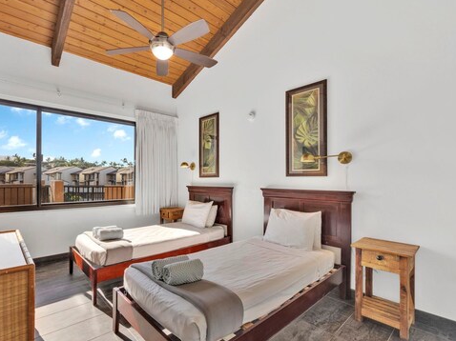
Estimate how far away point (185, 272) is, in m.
1.93
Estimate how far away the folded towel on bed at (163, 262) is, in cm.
204.9
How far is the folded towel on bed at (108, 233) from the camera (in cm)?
313.4
